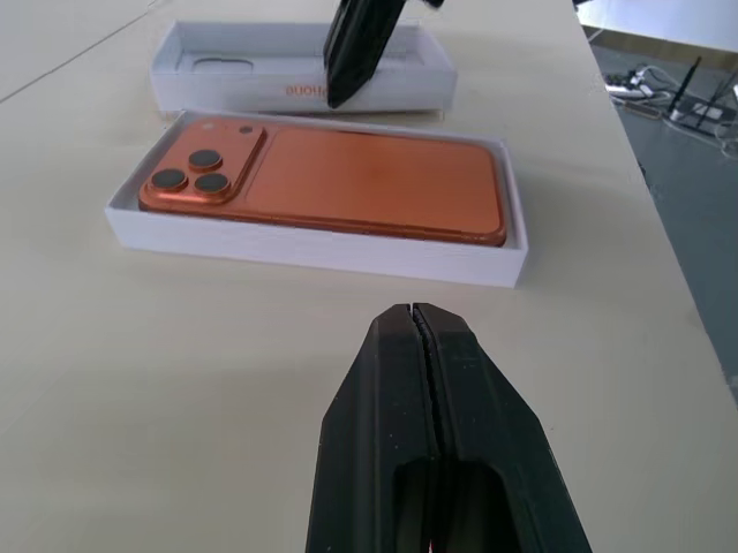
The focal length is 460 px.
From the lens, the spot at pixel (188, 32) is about 31.9 centimeters away.
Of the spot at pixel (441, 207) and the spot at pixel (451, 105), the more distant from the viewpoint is the spot at pixel (451, 105).
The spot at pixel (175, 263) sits 19.3 centimeters from the camera.
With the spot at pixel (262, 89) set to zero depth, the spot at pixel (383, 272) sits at -7.1 centimeters.
